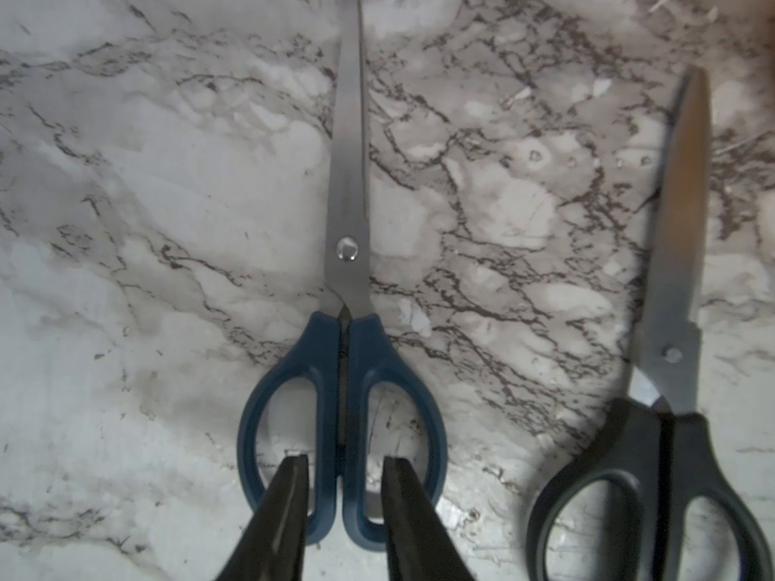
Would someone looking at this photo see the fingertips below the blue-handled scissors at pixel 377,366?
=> Yes.
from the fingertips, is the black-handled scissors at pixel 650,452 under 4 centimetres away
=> No.
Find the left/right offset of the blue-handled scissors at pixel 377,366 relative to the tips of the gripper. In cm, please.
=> 1.1 centimetres right.
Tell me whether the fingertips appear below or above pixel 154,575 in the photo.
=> Above.
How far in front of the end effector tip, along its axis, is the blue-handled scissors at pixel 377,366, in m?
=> Around 0.023 metres.
